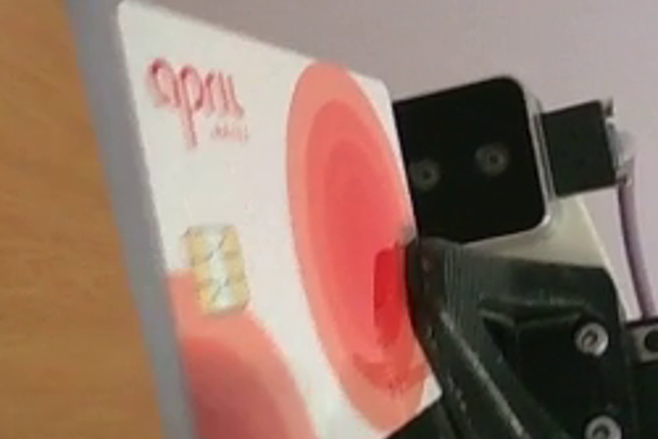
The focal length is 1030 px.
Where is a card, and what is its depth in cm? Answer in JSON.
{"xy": [282, 201], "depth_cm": 12.1}
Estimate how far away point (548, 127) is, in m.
0.264
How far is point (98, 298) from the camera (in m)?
0.782
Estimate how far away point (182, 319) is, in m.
0.094
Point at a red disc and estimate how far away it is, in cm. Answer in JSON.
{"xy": [351, 214], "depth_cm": 14.4}
